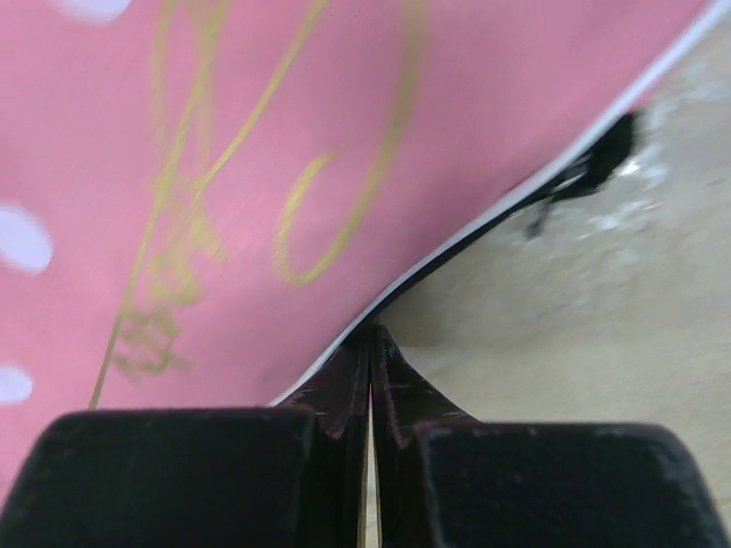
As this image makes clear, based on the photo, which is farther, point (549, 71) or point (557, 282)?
point (557, 282)

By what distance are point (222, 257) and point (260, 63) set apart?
56 mm

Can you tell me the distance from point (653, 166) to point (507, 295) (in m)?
0.05

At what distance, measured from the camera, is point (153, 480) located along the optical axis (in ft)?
0.10

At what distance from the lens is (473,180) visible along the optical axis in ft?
0.39

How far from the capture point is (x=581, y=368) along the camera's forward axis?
0.15 meters

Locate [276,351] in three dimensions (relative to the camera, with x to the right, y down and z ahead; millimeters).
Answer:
(-33, 23, 150)

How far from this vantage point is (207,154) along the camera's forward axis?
0.411 ft

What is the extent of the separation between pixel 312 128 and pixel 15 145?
9.0cm

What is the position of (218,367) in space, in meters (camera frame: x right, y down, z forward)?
(-0.054, 0.030, 0.156)

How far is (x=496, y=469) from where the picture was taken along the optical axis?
1.23 inches

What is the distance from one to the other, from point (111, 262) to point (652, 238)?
6.46 inches

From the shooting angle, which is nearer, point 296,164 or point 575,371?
point 296,164

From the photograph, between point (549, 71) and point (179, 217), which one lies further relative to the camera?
point (179, 217)

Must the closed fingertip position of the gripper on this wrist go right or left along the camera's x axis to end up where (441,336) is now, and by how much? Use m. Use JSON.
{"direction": "right", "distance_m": 0.023}

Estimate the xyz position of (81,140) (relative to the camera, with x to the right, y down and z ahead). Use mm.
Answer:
(-84, -40, 128)

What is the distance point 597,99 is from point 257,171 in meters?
0.09

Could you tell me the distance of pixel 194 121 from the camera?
0.12m

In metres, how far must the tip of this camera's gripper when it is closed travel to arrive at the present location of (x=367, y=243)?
0.04

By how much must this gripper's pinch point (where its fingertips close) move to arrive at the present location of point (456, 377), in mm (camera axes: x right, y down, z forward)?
(30, 15, 5)

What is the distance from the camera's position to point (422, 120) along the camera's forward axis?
0.372ft

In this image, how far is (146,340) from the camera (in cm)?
15.5

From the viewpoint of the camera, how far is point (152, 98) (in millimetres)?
121

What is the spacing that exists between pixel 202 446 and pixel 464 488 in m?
0.02

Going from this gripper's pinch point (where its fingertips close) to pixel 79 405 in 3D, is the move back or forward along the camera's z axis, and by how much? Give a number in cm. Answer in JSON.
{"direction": "forward", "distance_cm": 2.6}
